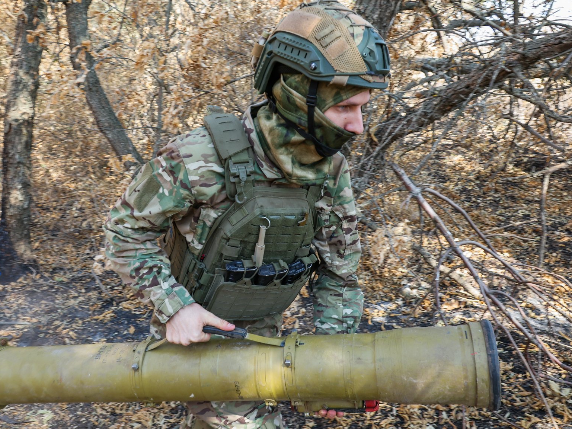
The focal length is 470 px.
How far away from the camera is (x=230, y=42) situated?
4.68m

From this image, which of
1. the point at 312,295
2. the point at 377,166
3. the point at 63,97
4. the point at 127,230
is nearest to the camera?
the point at 127,230

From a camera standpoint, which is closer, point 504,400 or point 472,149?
point 504,400

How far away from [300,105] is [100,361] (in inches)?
52.5

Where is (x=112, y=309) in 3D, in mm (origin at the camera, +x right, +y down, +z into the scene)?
(-1667, 910, 4552)

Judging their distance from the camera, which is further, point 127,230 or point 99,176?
point 99,176

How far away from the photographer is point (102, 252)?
4.65 m

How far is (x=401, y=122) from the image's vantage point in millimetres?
3907

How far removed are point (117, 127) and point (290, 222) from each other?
12.5 ft

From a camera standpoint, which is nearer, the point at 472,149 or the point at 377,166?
the point at 377,166

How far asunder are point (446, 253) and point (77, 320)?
3319 millimetres

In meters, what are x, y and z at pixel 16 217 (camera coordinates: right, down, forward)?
(-2.95, 0.03, 5.20)

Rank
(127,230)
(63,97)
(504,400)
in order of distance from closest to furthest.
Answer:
(127,230) → (504,400) → (63,97)

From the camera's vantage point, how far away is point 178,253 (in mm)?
2278

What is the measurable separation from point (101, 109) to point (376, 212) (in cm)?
315

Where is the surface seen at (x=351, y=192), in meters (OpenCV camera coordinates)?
(0.31, -0.10, 2.21)

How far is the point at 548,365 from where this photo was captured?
11.2 ft

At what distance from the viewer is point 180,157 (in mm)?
1907

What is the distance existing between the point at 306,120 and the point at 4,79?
20.2 ft

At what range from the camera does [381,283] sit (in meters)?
4.56

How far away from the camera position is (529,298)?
14.1ft

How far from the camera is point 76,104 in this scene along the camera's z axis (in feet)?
19.0

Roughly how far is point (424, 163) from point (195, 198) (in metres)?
2.22
